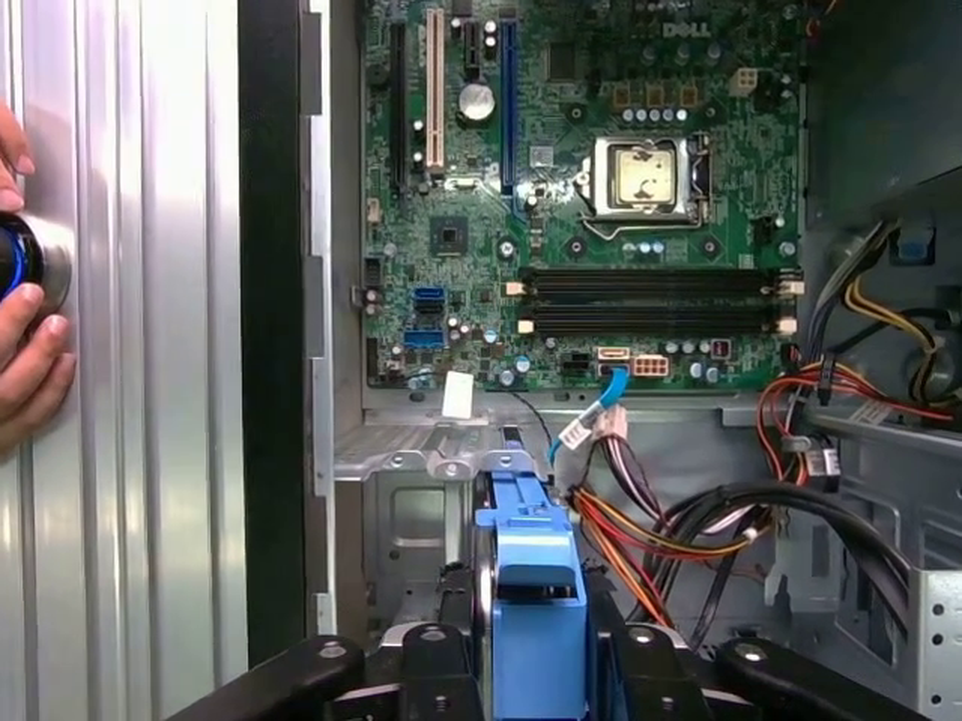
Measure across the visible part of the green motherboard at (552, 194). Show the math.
True span ≈ 24.5 cm
Edge pixels: (366, 194), (799, 196)
Span in pixels = √((799 - 366)² + (196 - 194)²) = 433 px
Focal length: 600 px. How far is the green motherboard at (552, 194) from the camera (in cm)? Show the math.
Distance from the camera = focal length · true span / span in pixels = 600 · 24.5 / 433 = 33.9 cm
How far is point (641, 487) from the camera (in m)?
0.316
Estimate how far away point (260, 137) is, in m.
0.181
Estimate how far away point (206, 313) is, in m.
0.360
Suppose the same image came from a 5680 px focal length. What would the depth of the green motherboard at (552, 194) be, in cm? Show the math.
Distance from the camera = focal length · true span / span in pixels = 5680 · 24.5 / 433 = 321.4 cm
